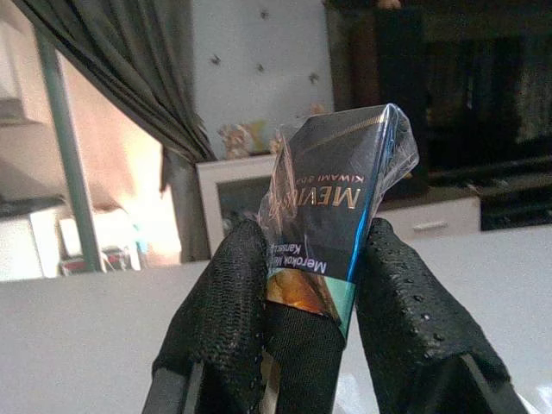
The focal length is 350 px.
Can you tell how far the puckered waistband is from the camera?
no puckered waistband in view
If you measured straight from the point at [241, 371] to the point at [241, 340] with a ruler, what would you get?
0.005 m
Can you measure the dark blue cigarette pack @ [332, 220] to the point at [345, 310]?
0.022 m
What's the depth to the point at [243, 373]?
0.059 m
